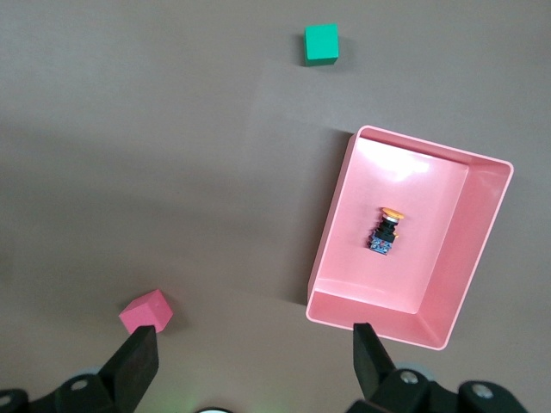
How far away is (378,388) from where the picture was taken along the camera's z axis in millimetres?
104

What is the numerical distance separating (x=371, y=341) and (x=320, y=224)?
0.489 meters

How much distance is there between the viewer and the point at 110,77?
1.883 ft

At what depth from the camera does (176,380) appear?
0.683 meters

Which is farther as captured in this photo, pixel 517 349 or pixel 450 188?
pixel 517 349

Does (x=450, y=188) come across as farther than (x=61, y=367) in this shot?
No

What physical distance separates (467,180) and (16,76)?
2.666 ft

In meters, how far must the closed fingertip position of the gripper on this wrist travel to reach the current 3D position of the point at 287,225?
0.454

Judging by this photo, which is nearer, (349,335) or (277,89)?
(277,89)

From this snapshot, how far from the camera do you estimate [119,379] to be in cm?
11.5

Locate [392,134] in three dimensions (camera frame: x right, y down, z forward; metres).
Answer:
(0.168, -0.107, 0.487)

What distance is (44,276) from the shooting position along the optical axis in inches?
25.45

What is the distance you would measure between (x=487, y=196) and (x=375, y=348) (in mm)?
510

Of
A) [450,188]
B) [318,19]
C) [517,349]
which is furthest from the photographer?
[517,349]

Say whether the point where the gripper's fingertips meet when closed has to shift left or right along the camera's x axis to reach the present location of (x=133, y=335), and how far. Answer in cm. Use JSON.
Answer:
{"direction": "left", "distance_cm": 4.9}

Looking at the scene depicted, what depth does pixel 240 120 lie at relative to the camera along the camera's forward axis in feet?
1.912

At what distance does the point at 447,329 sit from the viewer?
0.548m

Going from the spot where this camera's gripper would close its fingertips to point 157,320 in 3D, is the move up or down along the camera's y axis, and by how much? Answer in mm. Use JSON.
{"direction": "down", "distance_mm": 141}

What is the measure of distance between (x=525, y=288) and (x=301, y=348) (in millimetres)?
442

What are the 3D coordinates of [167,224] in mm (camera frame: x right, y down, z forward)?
(-206, 32, 621)

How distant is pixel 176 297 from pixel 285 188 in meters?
0.300

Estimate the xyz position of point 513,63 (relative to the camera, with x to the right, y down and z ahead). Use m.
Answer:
(0.395, -0.243, 0.553)

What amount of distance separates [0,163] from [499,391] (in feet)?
2.559

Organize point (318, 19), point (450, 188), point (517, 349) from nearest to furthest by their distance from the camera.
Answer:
1. point (318, 19)
2. point (450, 188)
3. point (517, 349)

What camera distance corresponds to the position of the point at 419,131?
57.8 centimetres

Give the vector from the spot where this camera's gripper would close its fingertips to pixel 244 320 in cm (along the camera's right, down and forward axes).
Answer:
(-5.5, 16.1, 48.9)

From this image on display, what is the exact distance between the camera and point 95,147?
0.597 m
